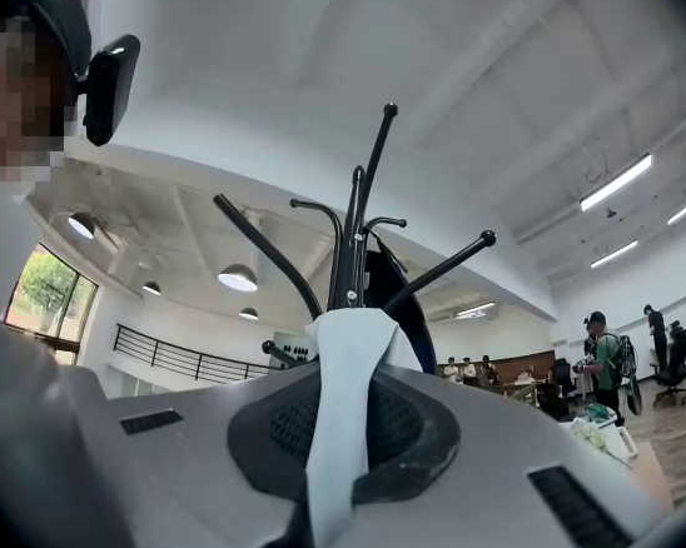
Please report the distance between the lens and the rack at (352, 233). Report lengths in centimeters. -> The camera is 28 centimeters from the rack at (352, 233).
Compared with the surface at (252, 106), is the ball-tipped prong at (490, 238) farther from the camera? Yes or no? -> No
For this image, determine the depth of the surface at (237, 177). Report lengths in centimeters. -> About 85 centimeters.
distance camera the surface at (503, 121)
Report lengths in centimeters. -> Close to 142 centimeters.
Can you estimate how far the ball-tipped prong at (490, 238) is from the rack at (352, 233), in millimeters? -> Roughly 188 millimeters.
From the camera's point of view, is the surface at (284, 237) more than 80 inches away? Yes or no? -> Yes
